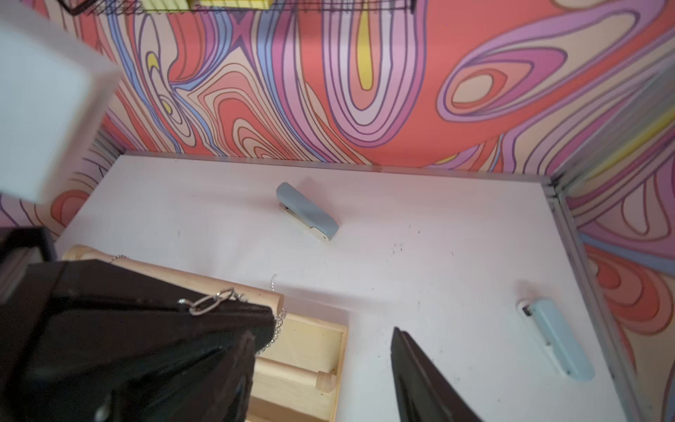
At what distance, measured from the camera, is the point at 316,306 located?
0.443m

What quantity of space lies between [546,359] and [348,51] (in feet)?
1.880

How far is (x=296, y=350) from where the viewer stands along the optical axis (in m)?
0.408

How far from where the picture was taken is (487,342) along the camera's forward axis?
0.388 m

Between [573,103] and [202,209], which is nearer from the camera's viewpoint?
[573,103]

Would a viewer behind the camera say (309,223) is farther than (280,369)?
Yes

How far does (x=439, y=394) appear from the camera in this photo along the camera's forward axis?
0.063 metres

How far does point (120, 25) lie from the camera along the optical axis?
0.445 metres

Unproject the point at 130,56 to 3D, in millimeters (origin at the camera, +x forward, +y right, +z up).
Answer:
(489, -404, 299)

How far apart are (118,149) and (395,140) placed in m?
0.820

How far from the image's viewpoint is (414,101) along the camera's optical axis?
474mm

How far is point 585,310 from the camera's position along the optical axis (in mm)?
395

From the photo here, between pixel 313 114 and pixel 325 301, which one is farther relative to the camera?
pixel 313 114

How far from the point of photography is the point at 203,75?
501 mm

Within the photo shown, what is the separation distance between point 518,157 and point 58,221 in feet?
3.742

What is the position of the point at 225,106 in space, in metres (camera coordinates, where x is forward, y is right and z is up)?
(0.553, -0.234, 0.227)

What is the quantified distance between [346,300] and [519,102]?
1.559ft

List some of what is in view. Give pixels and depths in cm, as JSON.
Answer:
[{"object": "grey-blue stapler", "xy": [307, 212], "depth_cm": 48.4}, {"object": "small pale-blue stapler", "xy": [554, 336], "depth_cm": 34.8}]
